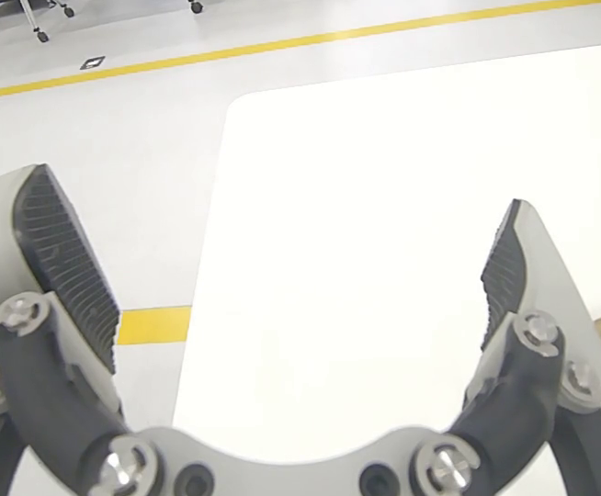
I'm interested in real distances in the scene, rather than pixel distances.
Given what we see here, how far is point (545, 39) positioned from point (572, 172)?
187.4 centimetres

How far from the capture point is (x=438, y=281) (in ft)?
1.065

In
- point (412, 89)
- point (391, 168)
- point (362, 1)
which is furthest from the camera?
point (362, 1)

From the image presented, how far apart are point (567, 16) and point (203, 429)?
2.375 metres

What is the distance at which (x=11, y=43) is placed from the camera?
300.4cm

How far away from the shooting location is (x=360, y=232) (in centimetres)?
36.1

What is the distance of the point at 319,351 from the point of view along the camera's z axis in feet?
1.016

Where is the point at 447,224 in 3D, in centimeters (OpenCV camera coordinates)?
(11.7, -1.9, 35.2)

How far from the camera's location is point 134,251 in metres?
1.503

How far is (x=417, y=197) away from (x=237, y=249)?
158 millimetres

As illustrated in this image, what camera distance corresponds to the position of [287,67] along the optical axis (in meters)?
2.050

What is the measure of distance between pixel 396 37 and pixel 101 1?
255.2cm

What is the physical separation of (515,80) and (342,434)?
0.395 metres

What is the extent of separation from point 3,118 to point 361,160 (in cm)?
255.6

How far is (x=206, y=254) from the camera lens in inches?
14.77

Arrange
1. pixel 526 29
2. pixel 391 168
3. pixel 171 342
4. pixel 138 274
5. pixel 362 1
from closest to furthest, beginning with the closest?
pixel 391 168
pixel 171 342
pixel 138 274
pixel 526 29
pixel 362 1

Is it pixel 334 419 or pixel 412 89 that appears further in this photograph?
pixel 412 89

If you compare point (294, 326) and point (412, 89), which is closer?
point (294, 326)

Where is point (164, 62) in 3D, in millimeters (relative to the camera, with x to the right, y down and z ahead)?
(-760, -1028, 2330)

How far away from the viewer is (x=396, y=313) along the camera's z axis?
31.6cm

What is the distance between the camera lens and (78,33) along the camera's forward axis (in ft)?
9.402

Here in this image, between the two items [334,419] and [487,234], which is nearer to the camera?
[334,419]

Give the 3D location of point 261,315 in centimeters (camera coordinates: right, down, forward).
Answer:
(-2.9, 4.9, 33.3)
